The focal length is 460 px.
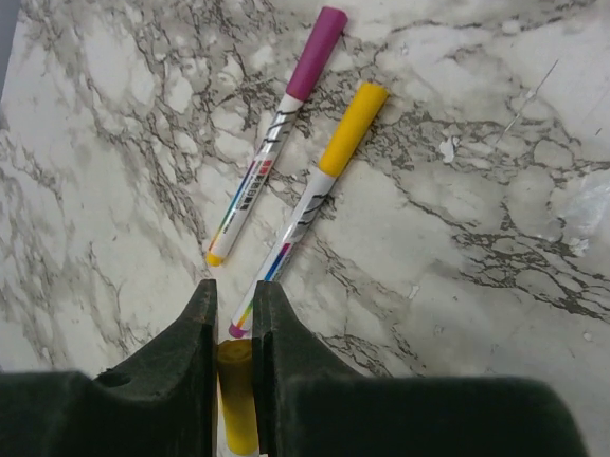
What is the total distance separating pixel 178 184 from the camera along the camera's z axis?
0.913 ft

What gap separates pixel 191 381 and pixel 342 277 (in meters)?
0.144

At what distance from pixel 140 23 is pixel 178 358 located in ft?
0.952

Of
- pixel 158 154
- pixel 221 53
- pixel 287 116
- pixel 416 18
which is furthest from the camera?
pixel 158 154

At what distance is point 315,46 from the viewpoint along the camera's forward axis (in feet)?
0.676

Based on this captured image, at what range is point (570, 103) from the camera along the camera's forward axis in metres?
0.157

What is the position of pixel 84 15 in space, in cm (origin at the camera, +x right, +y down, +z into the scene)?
(-17.6, -17.1, 35.1)

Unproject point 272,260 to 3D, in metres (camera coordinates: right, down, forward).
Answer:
(-0.016, 0.016, 0.223)

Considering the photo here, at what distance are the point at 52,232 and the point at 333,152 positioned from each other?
0.983 ft

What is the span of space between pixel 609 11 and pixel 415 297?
114 mm

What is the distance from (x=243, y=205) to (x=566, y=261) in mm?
142

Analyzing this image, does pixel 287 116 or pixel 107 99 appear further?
pixel 107 99

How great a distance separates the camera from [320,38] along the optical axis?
20.4 centimetres

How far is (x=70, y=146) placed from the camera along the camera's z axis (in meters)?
0.364

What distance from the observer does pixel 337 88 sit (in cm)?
21.1

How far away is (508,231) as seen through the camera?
168 mm

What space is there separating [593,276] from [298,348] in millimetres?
113

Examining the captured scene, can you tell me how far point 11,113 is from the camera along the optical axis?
44.2 centimetres

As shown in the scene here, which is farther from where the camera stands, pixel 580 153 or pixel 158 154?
pixel 158 154

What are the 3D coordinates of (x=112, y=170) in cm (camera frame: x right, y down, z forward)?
(-14.1, -4.2, 32.5)

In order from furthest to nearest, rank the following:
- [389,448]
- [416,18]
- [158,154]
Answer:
[158,154] > [416,18] > [389,448]

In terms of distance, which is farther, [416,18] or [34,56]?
[34,56]

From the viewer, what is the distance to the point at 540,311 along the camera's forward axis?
0.162 metres
